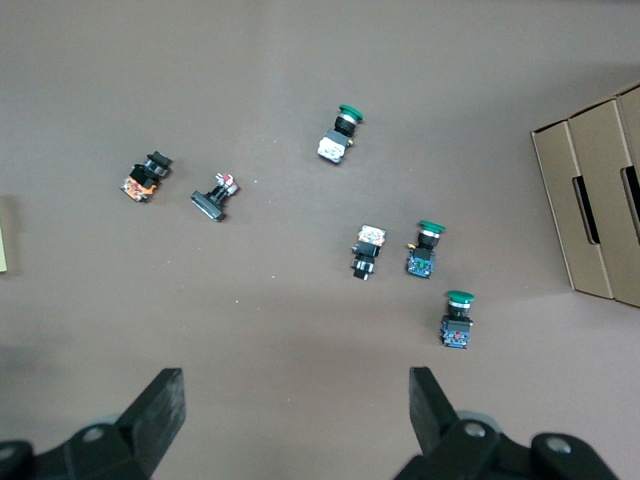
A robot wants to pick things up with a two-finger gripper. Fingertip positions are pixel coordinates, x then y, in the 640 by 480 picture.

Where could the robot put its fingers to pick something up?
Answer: [[436, 314], [474, 321]]

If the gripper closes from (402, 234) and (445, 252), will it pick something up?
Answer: Yes

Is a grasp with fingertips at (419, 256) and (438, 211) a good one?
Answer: No

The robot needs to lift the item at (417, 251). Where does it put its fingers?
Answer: [[403, 243], [440, 253]]

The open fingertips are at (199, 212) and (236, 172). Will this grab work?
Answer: Yes

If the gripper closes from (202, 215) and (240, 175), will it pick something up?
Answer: Yes

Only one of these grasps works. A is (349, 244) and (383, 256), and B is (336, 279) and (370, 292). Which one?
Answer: A

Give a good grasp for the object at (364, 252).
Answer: [[347, 246], [383, 258]]

